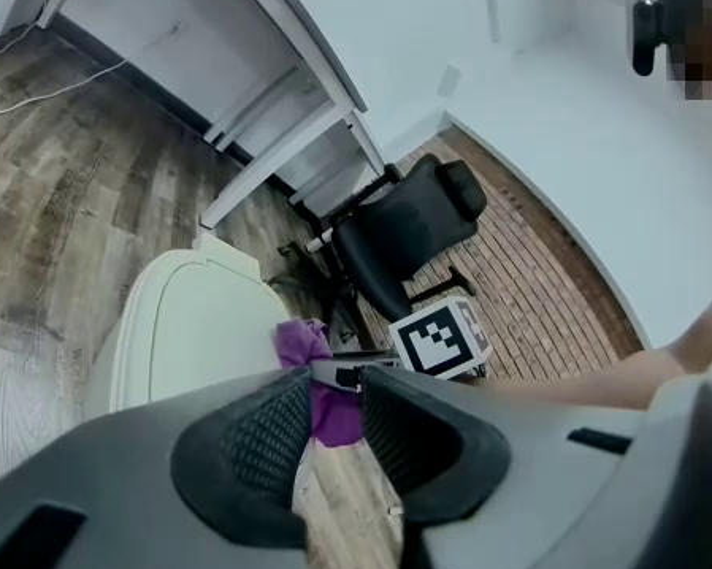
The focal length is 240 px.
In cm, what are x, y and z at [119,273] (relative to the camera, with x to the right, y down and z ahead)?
(-59.0, -0.8, 44.7)

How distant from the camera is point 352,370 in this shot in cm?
24.5

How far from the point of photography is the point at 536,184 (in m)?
1.155

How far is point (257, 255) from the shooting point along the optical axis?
1060 millimetres

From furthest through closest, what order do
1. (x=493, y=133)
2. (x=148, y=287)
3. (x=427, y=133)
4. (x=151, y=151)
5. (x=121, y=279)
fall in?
(x=427, y=133) > (x=493, y=133) > (x=151, y=151) > (x=121, y=279) > (x=148, y=287)

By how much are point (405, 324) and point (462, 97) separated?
2.041m

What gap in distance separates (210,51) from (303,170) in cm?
101.0

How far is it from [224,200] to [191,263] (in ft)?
2.231

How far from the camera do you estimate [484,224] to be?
1.376 m

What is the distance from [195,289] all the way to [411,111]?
5.995 feet

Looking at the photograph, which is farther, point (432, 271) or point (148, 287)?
point (432, 271)

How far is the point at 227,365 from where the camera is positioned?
0.209 meters

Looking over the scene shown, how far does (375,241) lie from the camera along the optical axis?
48.43 inches

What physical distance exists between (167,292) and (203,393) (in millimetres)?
166

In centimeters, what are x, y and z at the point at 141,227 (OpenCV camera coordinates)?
(-64.5, -15.5, 55.4)

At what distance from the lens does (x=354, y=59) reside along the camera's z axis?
1.027 metres

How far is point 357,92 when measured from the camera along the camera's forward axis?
58.1 cm

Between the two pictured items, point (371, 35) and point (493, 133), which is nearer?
point (371, 35)

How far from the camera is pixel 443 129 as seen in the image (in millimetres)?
1606

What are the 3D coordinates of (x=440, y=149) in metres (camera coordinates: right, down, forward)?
(0.646, -0.986, 1.587)

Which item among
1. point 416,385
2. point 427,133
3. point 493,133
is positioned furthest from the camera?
point 427,133

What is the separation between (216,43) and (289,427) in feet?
4.865

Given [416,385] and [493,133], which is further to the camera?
[493,133]
